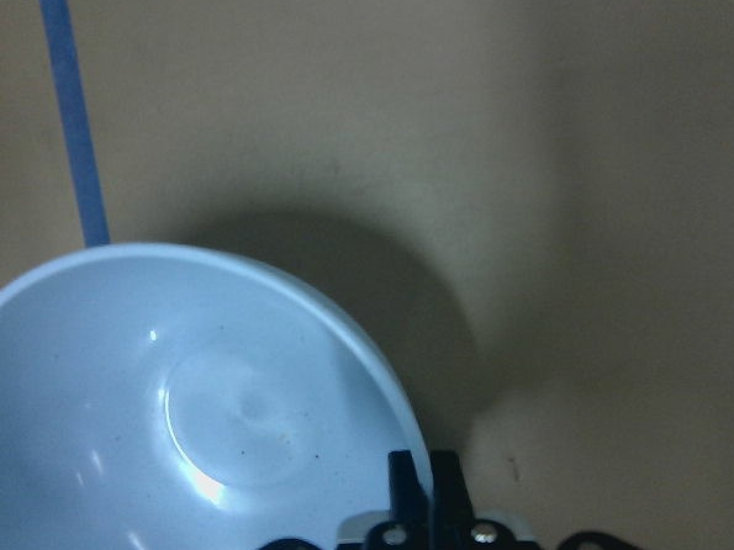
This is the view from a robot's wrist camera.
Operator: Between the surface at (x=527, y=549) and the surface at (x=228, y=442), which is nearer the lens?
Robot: The surface at (x=527, y=549)
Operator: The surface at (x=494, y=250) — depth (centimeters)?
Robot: 18.6 cm
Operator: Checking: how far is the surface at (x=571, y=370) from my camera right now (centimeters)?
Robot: 18.9 cm
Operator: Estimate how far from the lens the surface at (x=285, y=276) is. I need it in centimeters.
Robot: 17.1 cm
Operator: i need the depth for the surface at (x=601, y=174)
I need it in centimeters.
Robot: 17.8 cm
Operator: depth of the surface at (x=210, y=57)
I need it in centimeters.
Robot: 18.9 cm
